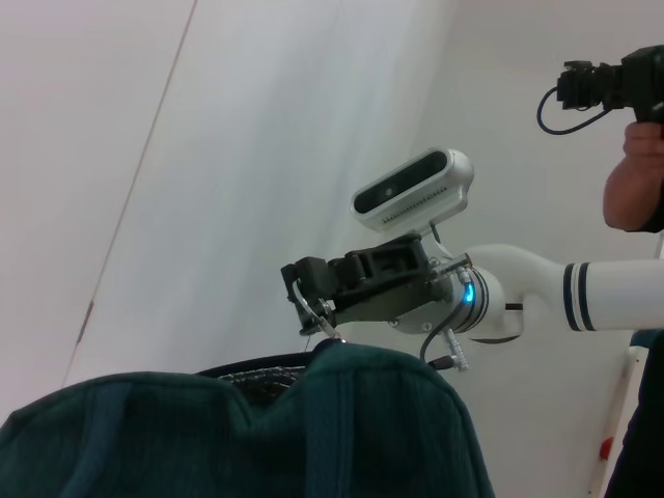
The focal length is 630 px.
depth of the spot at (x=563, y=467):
61.5 in.
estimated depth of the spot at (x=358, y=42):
46.0 in.
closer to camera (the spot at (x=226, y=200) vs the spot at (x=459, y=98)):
The spot at (x=226, y=200).
